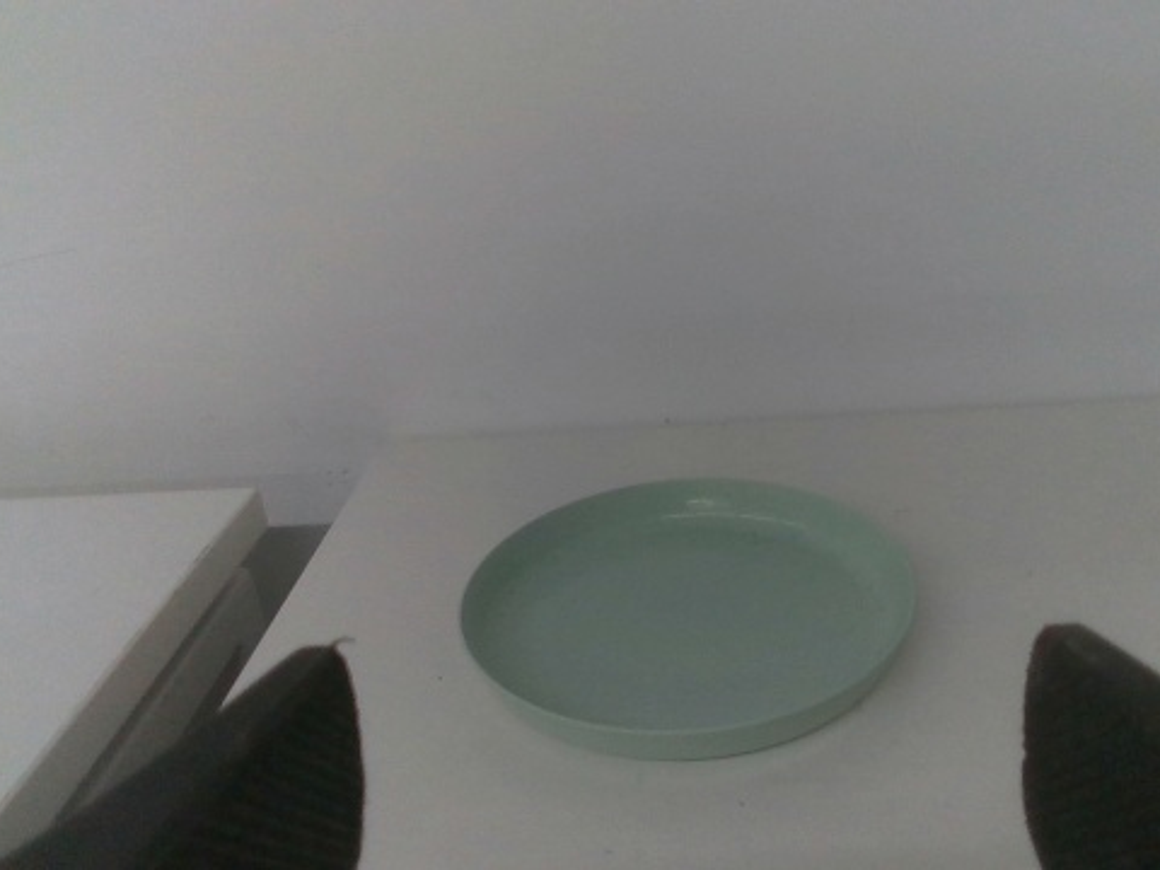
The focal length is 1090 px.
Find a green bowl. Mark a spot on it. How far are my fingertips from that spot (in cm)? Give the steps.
Where the fingertips would meet: at (703, 703), depth ≈ 11.9 cm
Green bowl: at (687, 615), depth ≈ 45.5 cm
Ahead = object depth - fingertip depth = 45.5 - 11.9 = 33.6 cm
Right of the fingertips ≈ 0.4 cm
Down from the fingertips ≈ 4.4 cm
Distance = √(ahead² + right² + down²) = √(33.6² + 0.4² + 4.4²) = 33.9 cm
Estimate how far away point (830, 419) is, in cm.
63.0
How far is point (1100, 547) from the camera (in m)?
0.482
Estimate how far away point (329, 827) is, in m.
0.108
